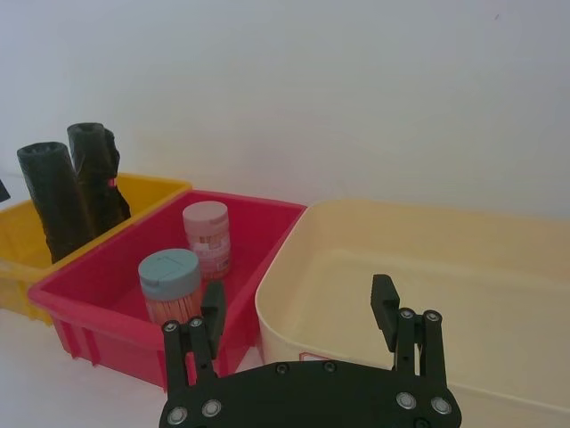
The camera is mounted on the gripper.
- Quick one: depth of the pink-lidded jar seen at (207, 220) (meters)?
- Looks like 0.371 m.
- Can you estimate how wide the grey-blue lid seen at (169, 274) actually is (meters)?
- Around 0.047 m, I'd say.
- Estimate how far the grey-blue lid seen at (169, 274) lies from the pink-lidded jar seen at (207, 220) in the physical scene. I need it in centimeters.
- It's about 9.8 cm.
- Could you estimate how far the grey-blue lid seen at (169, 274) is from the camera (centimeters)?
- Roughly 28.3 cm.
